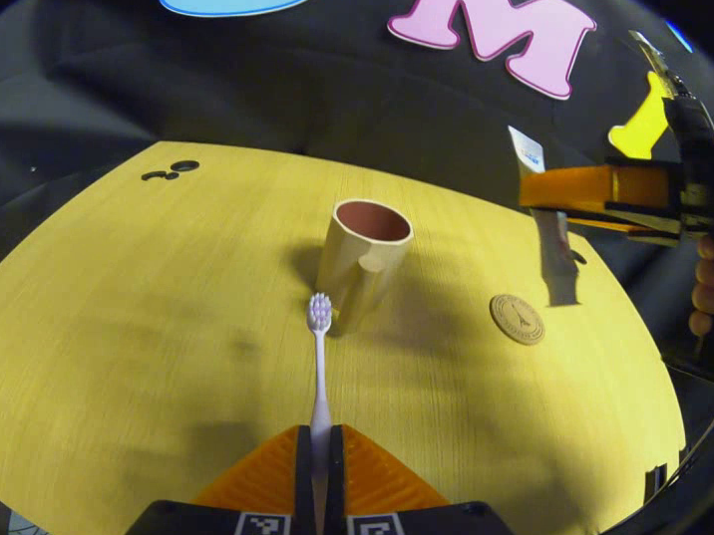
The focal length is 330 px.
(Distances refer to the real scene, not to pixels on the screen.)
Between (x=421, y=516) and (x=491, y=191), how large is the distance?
662mm

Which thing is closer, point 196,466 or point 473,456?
point 196,466

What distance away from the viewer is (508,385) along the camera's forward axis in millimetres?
294

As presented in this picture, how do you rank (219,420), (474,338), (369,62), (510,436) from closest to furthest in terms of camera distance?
1. (219,420)
2. (510,436)
3. (474,338)
4. (369,62)

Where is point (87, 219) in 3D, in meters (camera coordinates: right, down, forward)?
(-0.373, -0.088, 0.326)

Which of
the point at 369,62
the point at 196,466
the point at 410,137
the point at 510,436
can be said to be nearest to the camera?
the point at 196,466

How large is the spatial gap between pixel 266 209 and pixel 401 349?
284 mm

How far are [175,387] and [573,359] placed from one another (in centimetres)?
46.6

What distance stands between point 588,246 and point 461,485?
0.763m

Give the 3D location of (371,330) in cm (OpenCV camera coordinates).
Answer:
(1.5, 7.0, 31.1)

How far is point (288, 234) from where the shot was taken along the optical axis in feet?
1.312

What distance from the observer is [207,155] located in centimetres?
53.5

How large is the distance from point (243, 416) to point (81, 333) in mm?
183

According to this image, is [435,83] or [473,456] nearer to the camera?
[473,456]

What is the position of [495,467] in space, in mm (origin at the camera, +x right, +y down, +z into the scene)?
(132, 198, 214)

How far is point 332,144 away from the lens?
566 millimetres

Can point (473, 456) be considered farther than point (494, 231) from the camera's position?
No

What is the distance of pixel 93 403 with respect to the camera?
0.167 metres

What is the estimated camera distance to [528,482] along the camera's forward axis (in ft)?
0.664

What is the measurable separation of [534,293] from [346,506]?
462mm

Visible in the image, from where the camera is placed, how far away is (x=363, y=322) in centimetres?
31.7

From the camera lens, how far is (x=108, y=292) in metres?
0.255

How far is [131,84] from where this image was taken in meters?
0.395
